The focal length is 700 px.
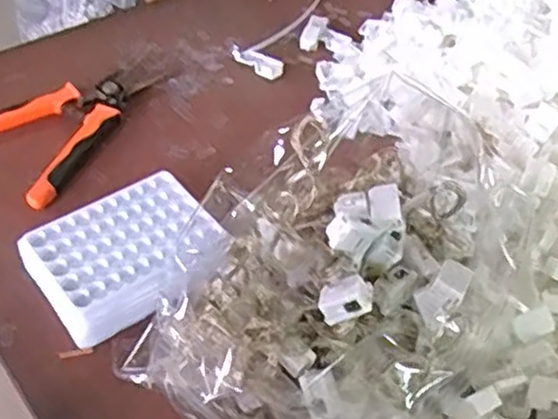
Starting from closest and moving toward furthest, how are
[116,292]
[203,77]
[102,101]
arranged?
1. [116,292]
2. [102,101]
3. [203,77]

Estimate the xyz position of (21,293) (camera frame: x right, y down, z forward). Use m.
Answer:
(-0.188, 0.061, 0.506)

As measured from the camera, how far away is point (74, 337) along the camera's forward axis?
46.9 centimetres

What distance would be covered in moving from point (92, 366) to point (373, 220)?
0.218 meters

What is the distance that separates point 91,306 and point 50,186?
0.500 ft

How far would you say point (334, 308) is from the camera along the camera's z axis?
37.0 cm

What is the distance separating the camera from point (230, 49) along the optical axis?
75.8 centimetres

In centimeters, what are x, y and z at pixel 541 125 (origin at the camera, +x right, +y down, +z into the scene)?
(20.0, -6.4, 54.1)

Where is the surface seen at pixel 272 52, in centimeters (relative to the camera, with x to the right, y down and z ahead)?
(-0.7, -16.8, 75.2)

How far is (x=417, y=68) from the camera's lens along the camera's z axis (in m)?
0.631

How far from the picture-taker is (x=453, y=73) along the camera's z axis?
2.001 feet

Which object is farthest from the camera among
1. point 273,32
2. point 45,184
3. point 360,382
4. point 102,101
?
point 273,32

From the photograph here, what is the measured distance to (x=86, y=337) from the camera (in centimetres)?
47.2

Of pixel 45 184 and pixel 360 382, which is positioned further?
pixel 45 184

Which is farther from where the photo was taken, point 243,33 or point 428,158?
point 243,33

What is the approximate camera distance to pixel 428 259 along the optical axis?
420 mm

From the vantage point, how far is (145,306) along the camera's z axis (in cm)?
49.1

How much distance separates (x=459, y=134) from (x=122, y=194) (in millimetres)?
276

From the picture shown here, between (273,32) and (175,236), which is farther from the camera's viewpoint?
(273,32)

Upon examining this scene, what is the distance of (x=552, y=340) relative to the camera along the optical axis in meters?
0.463

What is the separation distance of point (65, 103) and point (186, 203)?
0.189 m

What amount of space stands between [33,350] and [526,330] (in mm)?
328

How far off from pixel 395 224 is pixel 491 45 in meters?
0.262
